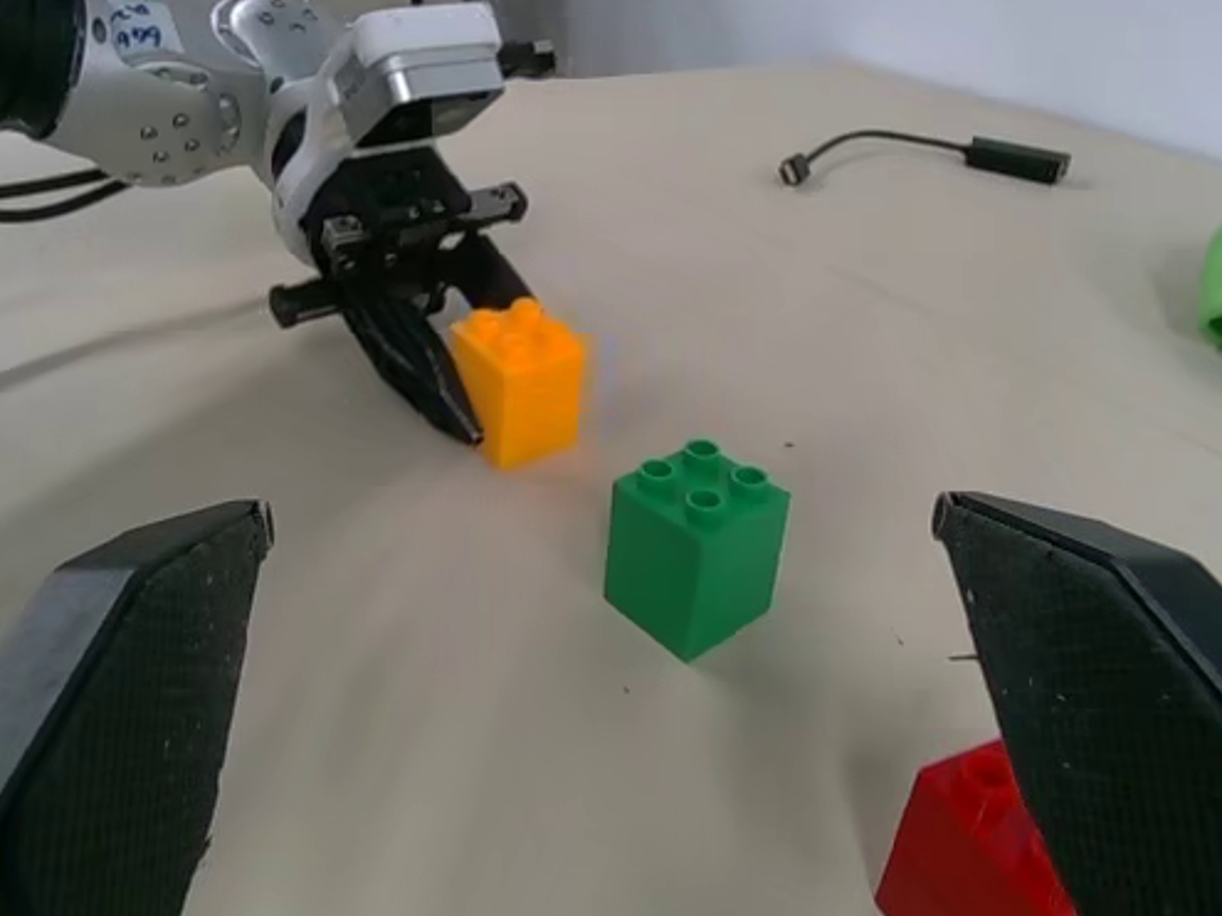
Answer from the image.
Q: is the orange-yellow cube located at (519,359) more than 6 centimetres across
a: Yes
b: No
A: b
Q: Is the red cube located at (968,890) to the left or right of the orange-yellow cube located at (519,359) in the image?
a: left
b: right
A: b
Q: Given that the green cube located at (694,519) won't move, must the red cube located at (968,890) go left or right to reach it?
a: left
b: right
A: a
